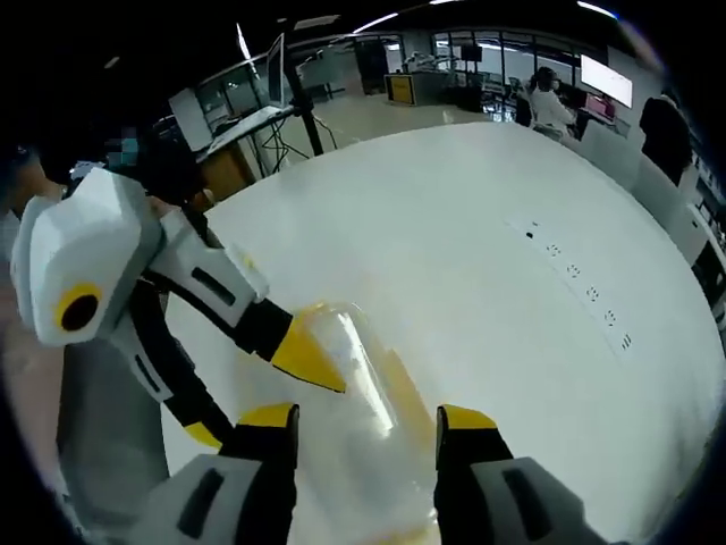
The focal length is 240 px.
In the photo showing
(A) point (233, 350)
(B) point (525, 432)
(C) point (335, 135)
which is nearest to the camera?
(B) point (525, 432)

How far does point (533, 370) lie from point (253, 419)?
9.03 inches

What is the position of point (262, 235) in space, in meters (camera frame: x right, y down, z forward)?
(-0.171, -0.096, 0.367)

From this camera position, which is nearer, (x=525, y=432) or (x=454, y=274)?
(x=525, y=432)

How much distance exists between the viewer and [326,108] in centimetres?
408.2

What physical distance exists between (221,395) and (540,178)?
2.148 feet

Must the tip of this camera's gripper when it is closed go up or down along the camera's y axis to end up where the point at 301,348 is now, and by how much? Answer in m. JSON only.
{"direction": "up", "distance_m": 0.028}

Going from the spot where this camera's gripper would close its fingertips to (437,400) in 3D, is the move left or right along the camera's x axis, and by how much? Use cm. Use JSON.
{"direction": "right", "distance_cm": 5.1}

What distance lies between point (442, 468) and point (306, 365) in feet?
0.265

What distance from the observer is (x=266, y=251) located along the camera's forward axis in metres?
0.340

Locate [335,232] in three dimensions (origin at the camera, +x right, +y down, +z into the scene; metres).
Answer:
(-0.042, -0.087, 0.334)

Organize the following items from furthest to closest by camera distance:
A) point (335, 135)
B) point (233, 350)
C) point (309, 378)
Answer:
1. point (335, 135)
2. point (233, 350)
3. point (309, 378)

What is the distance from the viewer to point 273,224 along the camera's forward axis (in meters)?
0.380

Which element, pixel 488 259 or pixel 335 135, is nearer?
pixel 488 259

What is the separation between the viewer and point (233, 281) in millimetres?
99

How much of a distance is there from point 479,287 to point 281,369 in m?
0.216

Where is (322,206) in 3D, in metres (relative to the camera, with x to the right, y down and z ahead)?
(-0.071, -0.148, 0.382)

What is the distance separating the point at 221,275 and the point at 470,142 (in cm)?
64.6

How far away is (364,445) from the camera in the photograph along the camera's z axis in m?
0.172

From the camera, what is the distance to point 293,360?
11.2 centimetres

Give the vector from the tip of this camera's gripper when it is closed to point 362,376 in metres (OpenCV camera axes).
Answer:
(-0.013, 0.021, 0.082)

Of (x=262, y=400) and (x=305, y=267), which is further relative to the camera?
(x=305, y=267)

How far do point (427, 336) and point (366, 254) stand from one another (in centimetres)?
13.0

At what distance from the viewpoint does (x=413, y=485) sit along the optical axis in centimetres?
14.5

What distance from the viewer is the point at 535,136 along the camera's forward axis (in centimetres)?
53.3

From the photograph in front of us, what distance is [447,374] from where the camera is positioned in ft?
0.644

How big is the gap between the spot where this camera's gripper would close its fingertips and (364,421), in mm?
80
